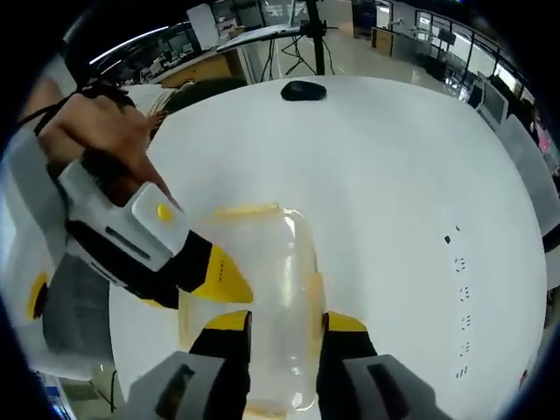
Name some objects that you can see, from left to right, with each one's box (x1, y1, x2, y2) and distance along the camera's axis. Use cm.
- clear plastic container: [178, 206, 325, 418], 21.8 cm
- black computer mouse: [281, 80, 326, 102], 32.4 cm

